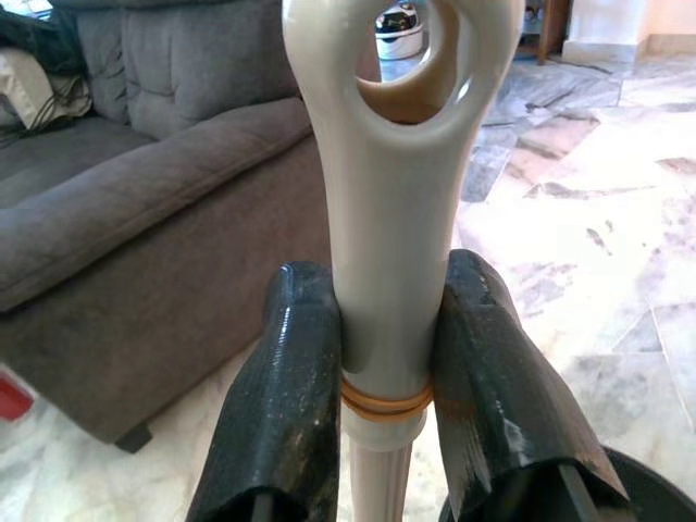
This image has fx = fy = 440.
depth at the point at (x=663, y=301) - 0.98 meters
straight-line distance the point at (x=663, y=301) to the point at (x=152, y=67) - 1.28 meters
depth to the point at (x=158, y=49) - 1.01 meters
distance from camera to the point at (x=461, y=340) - 0.07 meters
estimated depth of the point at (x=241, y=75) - 0.84 meters
